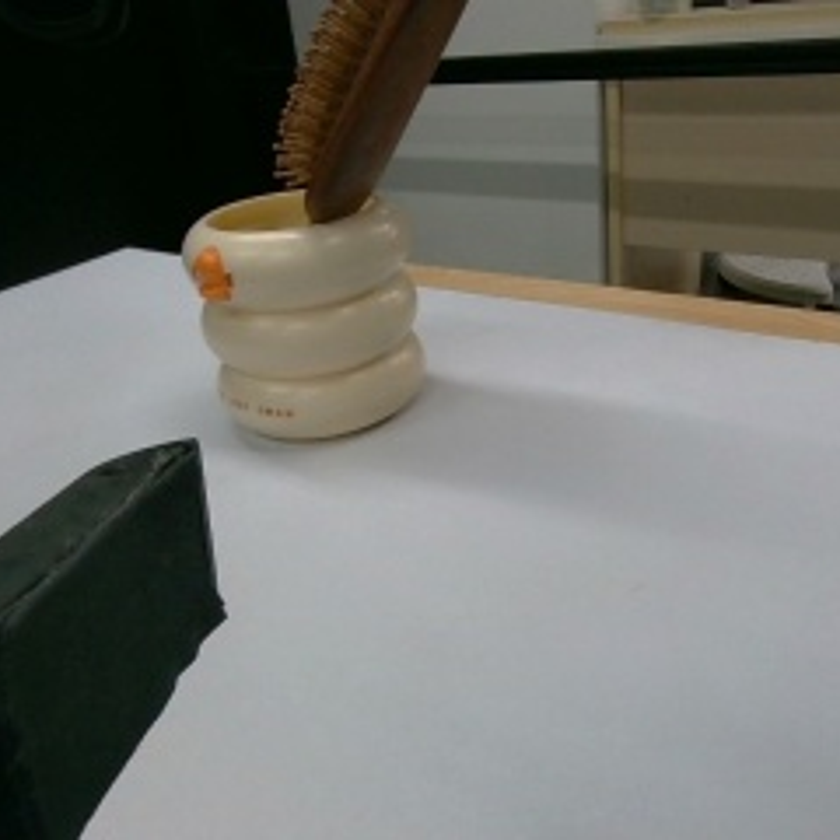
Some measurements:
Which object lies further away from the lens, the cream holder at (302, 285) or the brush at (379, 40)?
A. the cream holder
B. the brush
A.
